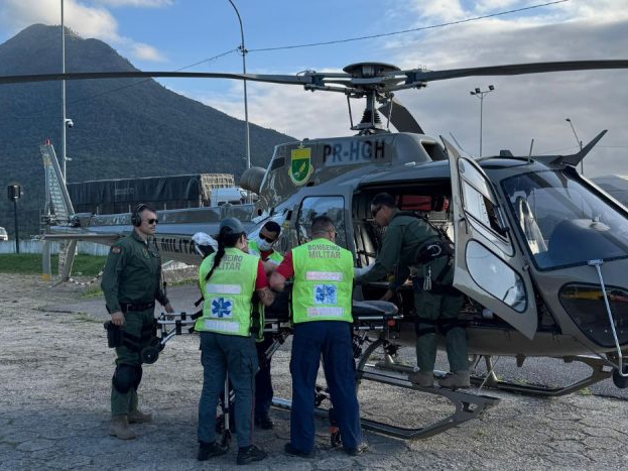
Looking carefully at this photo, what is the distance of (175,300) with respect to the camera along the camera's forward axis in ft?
50.9

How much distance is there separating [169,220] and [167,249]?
417 millimetres

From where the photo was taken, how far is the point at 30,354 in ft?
30.1

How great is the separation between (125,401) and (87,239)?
17.3 ft

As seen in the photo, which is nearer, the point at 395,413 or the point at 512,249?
the point at 512,249

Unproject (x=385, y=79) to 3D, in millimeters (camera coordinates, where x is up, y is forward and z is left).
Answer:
(1605, 6529, -736)

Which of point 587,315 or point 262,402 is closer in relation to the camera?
point 587,315

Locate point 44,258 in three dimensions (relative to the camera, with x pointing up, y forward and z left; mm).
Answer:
(-657, 18394, 7632)

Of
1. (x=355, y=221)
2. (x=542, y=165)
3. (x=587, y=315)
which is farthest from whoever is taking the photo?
(x=355, y=221)

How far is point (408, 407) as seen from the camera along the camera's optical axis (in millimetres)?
6283

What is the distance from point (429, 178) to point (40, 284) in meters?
18.3

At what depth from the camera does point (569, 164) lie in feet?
18.3

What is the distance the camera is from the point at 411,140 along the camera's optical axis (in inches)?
249

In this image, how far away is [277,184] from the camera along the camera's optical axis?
7.33 meters

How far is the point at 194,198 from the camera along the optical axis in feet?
98.1

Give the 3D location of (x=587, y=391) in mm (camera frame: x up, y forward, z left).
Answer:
(-1679, 6755, -2935)

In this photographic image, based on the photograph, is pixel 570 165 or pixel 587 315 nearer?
pixel 587 315

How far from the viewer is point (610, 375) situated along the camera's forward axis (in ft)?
19.1

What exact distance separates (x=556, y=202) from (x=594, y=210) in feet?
0.98

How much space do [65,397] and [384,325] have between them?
143 inches

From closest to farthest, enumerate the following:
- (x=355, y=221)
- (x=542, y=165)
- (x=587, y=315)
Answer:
(x=587, y=315)
(x=542, y=165)
(x=355, y=221)

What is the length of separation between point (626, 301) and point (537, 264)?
0.66m

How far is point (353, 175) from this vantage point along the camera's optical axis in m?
6.46
